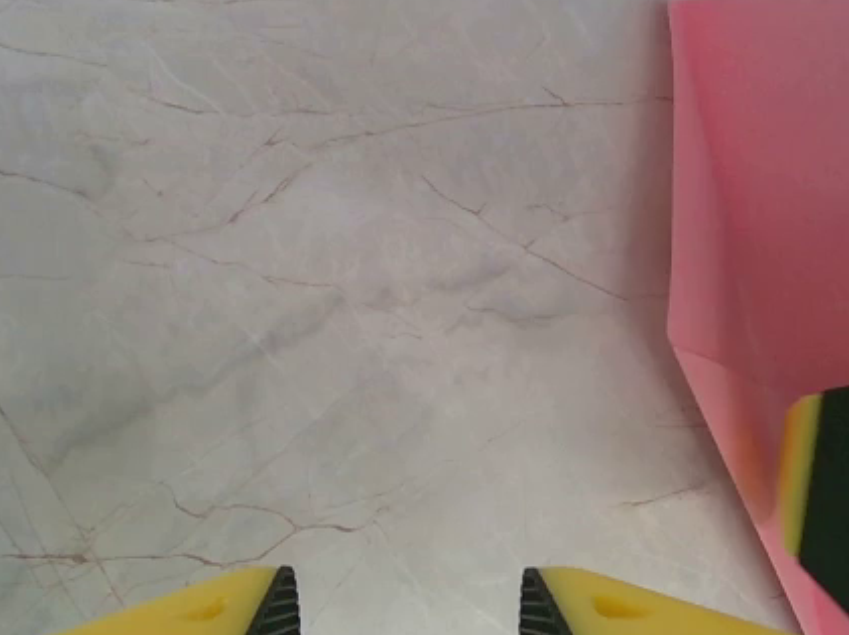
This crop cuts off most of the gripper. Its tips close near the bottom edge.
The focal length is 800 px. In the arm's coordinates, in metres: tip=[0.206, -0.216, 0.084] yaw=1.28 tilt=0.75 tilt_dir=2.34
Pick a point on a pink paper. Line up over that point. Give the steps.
Pink paper: at (845, 257)
Where the gripper would land: (259, 547)
Gap right in the image ≈ 0.147 m
Gap up in the image ≈ 0.067 m
Image right, in the arm's axes = (cos(yaw), sin(yaw)) = (cos(1.28), sin(1.28)) = (0.287, 0.958)
Image up, in the arm's axes = (-sin(yaw), cos(yaw)) = (-0.958, 0.287)
Move = gap right * image right + gap up * image up = 0.147 * (0.287, 0.958) + 0.067 * (-0.958, 0.287) = (-0.022, 0.160) m
Target = tip + move = (0.206, -0.216) + (-0.022, 0.160) = (0.184, -0.056) m
Distance to move = sqrt((-0.022)^2 + 0.160^2) = 0.162 m
Lined up to begin with (within 0.02 m)? 0.162 >= 0.02, so no
